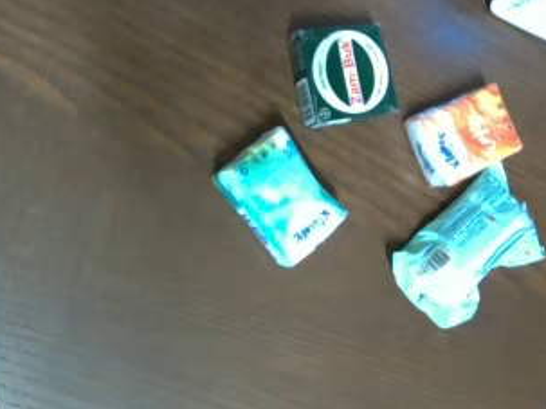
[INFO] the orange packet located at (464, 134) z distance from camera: 16.2 inches
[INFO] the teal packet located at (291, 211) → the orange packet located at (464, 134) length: 5.7 inches
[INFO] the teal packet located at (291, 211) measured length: 3.0 inches
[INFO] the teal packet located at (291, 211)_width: 2.0 inches
